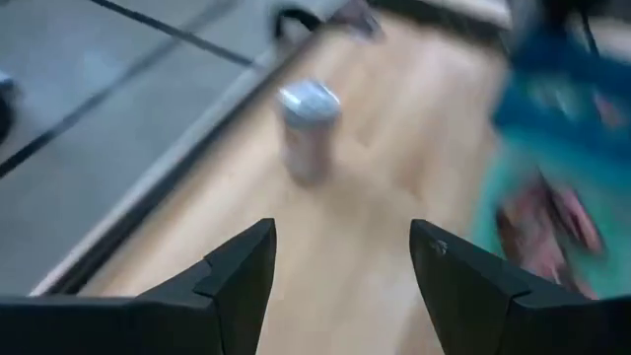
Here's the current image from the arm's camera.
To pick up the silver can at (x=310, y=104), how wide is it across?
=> 5 cm.
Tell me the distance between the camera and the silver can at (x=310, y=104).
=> 33 cm.
